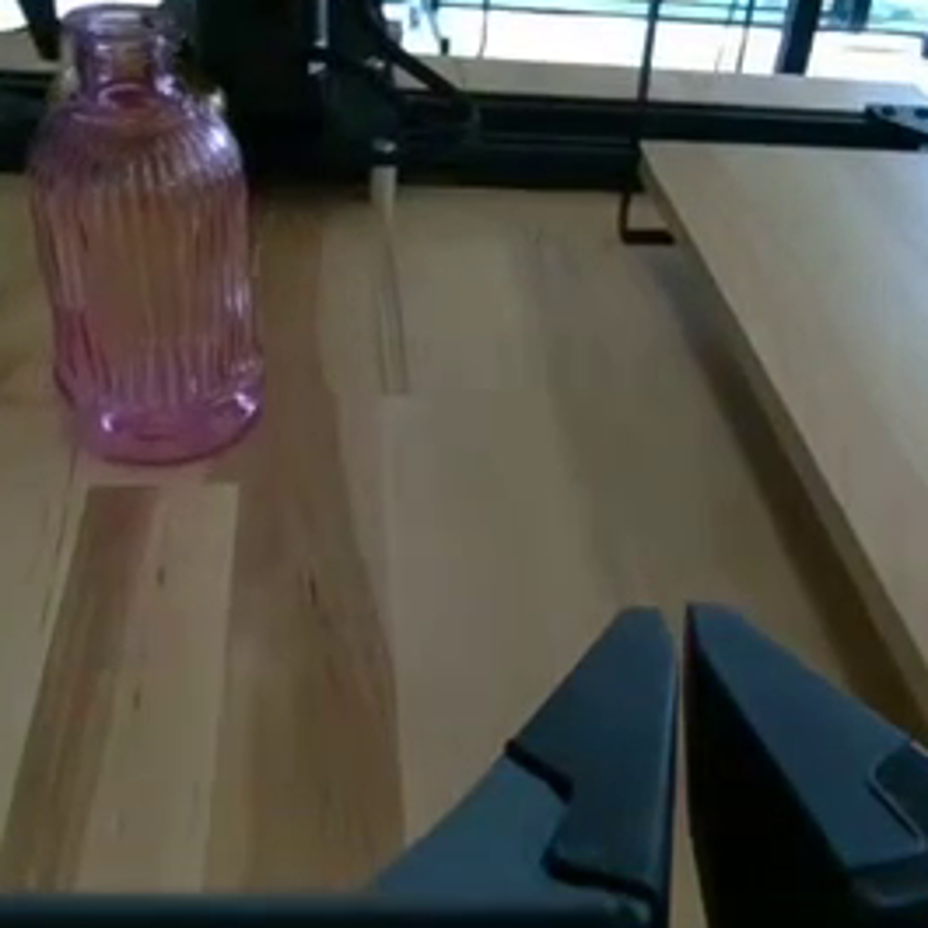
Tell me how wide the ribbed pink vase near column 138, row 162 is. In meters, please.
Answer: About 0.058 m.
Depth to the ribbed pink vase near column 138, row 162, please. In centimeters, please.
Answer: About 30.9 cm.
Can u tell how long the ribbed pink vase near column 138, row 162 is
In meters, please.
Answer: About 0.131 m.
